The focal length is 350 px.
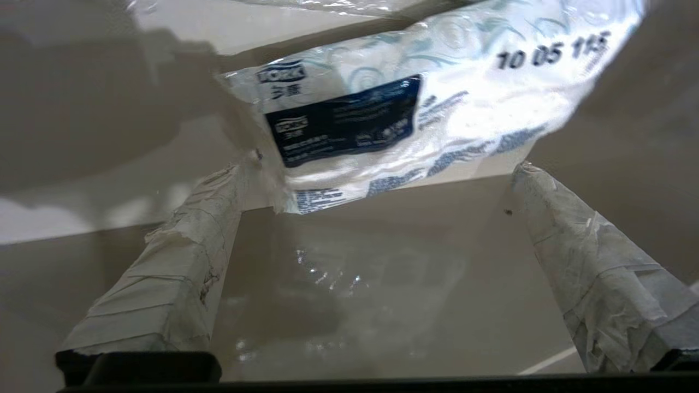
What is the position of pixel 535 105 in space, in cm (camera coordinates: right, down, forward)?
(10.2, -5.2, 19.5)

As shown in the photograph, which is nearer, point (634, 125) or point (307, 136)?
point (307, 136)

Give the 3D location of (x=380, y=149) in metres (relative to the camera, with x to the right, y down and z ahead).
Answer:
(0.015, -0.025, 0.184)

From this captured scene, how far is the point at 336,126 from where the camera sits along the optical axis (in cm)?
16.5

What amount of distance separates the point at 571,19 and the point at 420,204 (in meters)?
0.15

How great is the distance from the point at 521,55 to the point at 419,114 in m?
0.06

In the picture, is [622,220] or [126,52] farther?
[622,220]

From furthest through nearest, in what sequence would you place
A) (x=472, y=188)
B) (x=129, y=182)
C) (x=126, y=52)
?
(x=472, y=188) > (x=129, y=182) > (x=126, y=52)

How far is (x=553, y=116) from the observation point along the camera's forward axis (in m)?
0.21

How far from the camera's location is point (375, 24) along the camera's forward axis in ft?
0.58

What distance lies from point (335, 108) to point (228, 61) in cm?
5.9

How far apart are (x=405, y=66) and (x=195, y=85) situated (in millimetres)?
103

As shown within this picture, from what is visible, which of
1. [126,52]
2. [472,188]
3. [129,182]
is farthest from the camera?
[472,188]

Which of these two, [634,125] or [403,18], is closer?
[403,18]

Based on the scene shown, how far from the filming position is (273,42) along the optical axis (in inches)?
6.64

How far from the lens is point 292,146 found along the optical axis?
0.548ft

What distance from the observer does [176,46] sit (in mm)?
158

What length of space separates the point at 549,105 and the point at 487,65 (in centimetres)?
5.7

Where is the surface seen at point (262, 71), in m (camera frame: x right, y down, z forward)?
(-0.037, -0.052, 0.145)

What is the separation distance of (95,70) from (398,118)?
137 millimetres

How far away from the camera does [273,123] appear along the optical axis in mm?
156

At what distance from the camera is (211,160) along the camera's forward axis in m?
0.21

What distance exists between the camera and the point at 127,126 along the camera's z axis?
179mm
